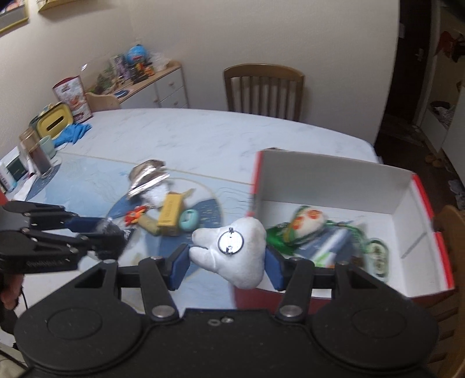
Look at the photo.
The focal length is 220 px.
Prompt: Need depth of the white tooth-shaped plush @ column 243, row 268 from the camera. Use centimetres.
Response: Maybe 13 centimetres.

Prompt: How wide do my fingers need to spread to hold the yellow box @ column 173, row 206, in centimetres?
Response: Probably around 3 centimetres.

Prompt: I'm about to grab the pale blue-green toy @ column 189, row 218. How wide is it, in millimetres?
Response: About 34 millimetres, judging by the image.

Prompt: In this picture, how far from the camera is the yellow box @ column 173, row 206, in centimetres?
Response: 36 centimetres from the camera.

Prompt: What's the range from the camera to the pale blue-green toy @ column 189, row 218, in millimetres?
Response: Somewhere near 361 millimetres.

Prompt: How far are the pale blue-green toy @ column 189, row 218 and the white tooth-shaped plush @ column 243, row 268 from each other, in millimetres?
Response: 244 millimetres

